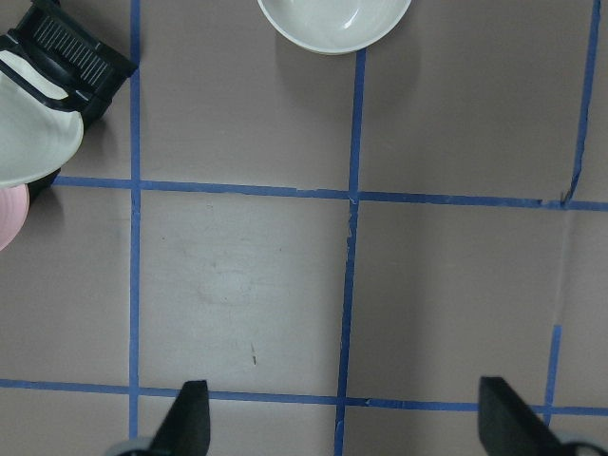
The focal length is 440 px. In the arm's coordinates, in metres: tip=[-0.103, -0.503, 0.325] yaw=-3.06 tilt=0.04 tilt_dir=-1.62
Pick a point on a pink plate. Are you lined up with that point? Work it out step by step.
Pink plate: at (13, 197)
Going straight down, the gripper lands at: (318, 259)
Offset right in the image ≈ -0.318 m
Offset up in the image ≈ 0.077 m
Image right, in the arm's axes = (cos(yaw), sin(yaw)) = (cos(-3.06), sin(-3.06)) = (-0.997, -0.082)
Image up, in the arm's axes = (-sin(yaw), cos(yaw)) = (0.082, -0.997)
Move = offset right × image right + offset up × image up = -0.318 × (-0.997, -0.082) + 0.077 × (0.082, -0.997) = (0.323, -0.051) m
Goal = tip + move = (-0.103, -0.503) + (0.323, -0.051) = (0.220, -0.554) m
Length of the move = √(0.323² + (-0.051)²) = 0.327 m
Lined up (within 0.02 m)? 0.327 ≥ 0.02, so no
